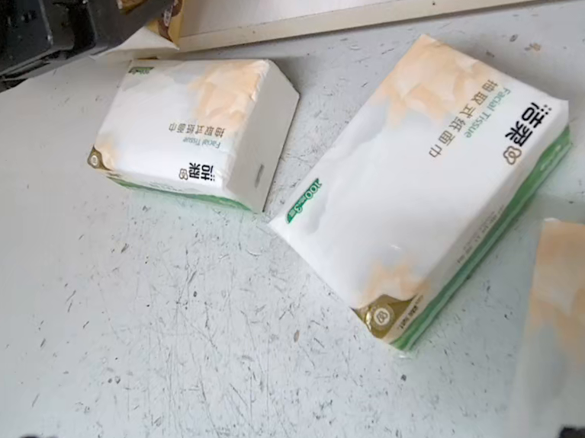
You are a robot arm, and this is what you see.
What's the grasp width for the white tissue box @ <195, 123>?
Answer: approx. 89 mm
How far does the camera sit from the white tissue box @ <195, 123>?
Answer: approx. 341 mm
